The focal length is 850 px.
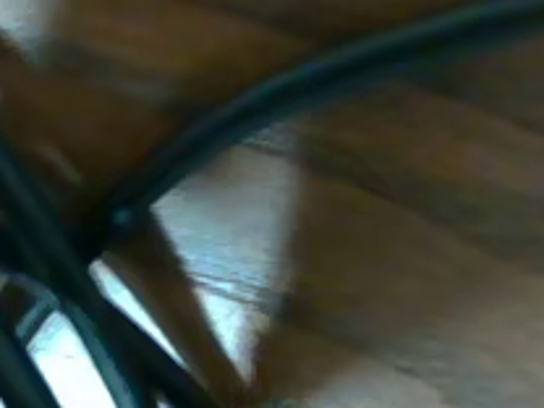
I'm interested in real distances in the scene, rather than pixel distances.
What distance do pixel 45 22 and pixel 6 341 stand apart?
0.035m

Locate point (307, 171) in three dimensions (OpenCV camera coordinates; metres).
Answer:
(0.003, -0.003, 0.091)

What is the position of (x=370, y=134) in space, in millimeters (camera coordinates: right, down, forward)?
(9, -7, 89)

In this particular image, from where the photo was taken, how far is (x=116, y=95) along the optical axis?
0.086 m

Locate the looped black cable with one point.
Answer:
(87, 226)

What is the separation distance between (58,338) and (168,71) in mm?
35

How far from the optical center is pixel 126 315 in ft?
0.317

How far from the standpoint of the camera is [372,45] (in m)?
0.084

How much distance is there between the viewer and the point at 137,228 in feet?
0.302

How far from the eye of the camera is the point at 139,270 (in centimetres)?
9.5

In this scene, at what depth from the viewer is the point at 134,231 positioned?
9.2cm

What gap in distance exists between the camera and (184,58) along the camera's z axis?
3.33 inches

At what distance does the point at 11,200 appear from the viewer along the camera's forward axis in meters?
0.087

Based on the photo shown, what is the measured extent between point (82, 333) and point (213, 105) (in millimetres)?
30
